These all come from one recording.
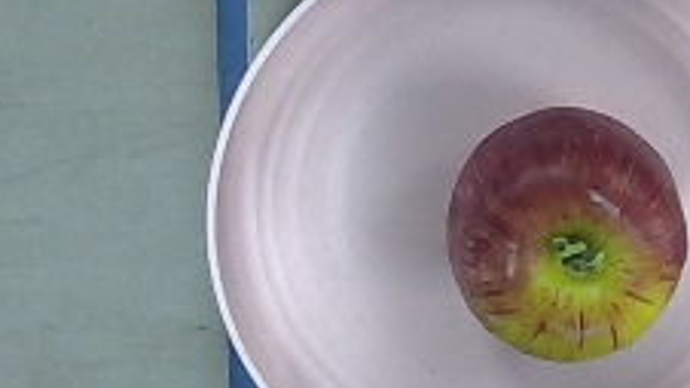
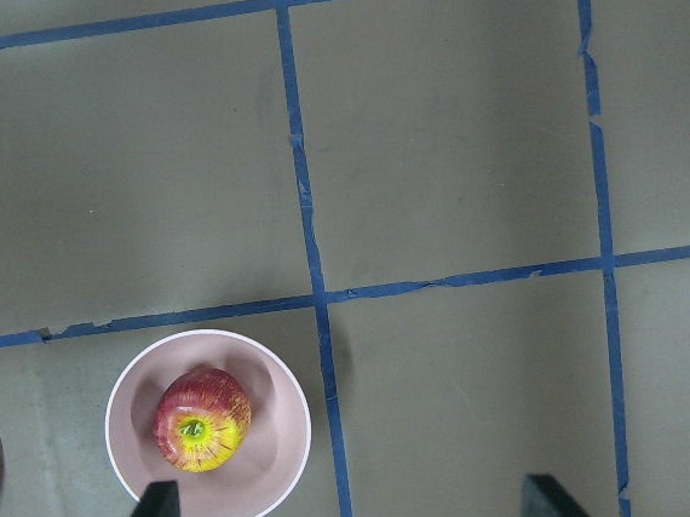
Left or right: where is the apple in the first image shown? right
